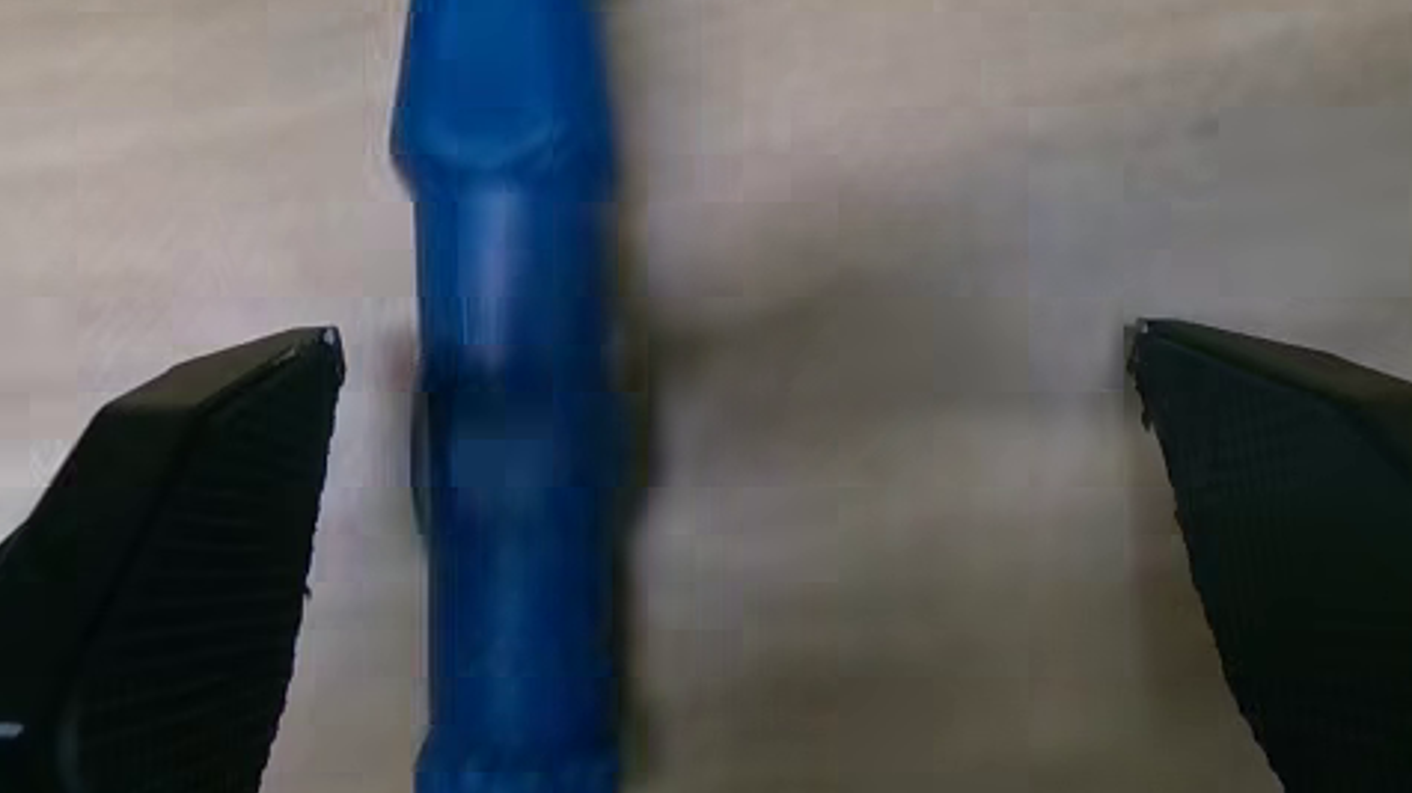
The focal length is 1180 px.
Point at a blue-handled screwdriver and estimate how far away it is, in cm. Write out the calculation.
Pixel: (506, 114)
Endpoints: (420, 398), (616, 391)
Span in the image = sqrt((616 - 420)**2 + (398 - 391)**2) = 196 px
Physical span ~ 1.8 cm
Distance from the camera = focal length * physical span / span in the image = 1180 * 1.8 / 196 = 10.8 cm
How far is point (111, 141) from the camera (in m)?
0.138
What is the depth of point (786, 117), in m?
0.122
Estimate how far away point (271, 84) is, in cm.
13.5
